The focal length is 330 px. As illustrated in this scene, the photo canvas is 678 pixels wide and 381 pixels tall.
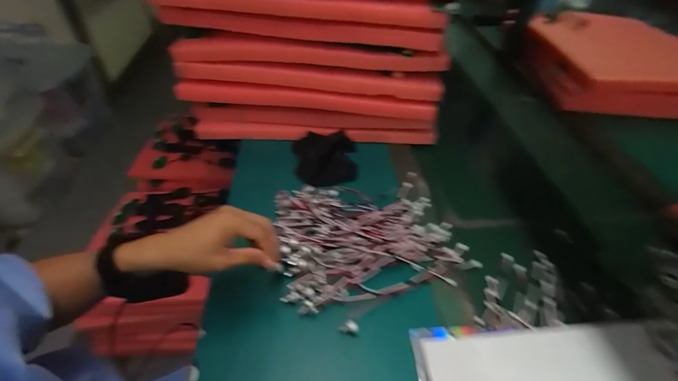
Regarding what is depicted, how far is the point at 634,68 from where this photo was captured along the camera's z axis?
0.97 meters

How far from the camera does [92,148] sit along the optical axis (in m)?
1.70

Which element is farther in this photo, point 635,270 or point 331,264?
point 635,270

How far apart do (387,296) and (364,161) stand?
315 millimetres

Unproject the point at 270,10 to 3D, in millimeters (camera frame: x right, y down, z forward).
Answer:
(-110, -289, 531)

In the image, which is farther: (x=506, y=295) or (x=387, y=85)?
(x=387, y=85)

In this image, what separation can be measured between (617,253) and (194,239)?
0.62m

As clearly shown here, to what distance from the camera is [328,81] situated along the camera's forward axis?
0.60m

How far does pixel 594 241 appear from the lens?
1.739 feet

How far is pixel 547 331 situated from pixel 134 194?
1.22 meters

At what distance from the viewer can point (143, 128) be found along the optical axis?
5.642ft

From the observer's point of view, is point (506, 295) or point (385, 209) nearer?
point (506, 295)

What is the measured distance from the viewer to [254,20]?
1.806ft

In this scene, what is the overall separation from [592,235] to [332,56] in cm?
52.3

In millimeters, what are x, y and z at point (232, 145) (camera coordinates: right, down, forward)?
(-391, -166, 1215)

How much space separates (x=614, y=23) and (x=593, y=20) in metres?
0.05

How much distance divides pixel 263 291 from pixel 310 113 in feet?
1.16

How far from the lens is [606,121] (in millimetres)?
737

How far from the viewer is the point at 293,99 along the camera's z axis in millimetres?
629

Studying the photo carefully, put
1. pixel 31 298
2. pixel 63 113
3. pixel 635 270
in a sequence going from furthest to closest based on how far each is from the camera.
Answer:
pixel 63 113
pixel 635 270
pixel 31 298

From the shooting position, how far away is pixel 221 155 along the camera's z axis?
4.032ft

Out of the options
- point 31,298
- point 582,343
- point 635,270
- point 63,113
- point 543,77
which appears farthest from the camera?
point 63,113

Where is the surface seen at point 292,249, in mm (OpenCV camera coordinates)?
(-64, 81, 455)
